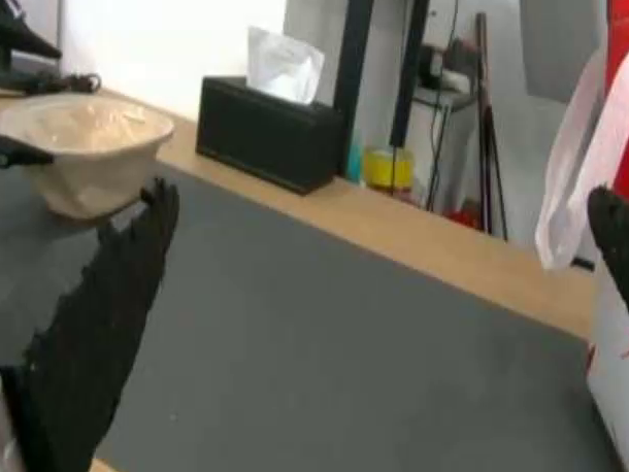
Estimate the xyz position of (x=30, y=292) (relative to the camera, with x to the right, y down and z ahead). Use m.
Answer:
(-0.047, 0.007, 0.088)

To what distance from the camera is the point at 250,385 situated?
0.39m

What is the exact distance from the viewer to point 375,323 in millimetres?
491

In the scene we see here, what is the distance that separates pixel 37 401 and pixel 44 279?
0.062 feet

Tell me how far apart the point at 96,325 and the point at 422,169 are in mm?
2004

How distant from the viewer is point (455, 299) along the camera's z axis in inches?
22.40

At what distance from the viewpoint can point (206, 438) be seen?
1.107 feet

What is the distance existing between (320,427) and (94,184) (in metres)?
0.30

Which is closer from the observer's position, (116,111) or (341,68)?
(116,111)

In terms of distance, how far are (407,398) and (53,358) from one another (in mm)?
355

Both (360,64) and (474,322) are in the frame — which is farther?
(360,64)

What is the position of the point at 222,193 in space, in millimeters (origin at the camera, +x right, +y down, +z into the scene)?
(-126, -44, 699)

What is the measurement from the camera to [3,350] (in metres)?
0.08

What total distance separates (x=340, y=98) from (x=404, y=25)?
589 mm

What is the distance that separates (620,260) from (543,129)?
2914 millimetres

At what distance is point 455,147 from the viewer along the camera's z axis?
9.168ft

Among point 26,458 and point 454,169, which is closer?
point 26,458

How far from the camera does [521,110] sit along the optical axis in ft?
9.10

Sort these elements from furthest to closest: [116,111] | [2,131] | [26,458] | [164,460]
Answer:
[116,111], [2,131], [164,460], [26,458]

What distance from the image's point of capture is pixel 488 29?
2.79 metres

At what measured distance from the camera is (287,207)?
27.87 inches

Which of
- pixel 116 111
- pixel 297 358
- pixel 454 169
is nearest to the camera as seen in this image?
pixel 297 358

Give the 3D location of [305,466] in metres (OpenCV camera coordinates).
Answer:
(-0.006, 0.110, 0.332)
